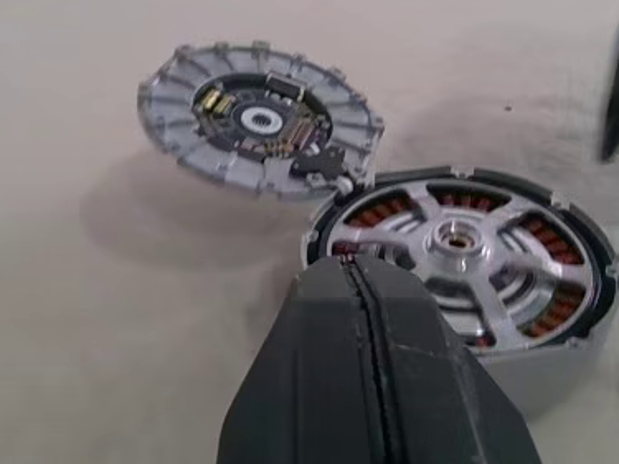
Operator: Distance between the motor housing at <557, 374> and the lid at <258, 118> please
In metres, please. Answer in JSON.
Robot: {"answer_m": 0.120}
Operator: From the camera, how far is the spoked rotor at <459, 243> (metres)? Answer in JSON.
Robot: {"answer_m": 0.190}
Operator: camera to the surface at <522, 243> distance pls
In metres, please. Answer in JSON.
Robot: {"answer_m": 0.194}
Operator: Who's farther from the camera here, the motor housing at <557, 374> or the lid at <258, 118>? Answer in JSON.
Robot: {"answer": "lid"}
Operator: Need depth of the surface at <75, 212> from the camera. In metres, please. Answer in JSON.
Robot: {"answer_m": 0.260}
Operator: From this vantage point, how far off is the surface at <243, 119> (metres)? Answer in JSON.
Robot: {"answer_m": 0.215}
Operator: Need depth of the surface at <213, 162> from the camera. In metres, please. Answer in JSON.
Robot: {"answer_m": 0.202}
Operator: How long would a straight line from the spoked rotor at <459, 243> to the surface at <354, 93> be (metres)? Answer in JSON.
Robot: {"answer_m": 0.068}
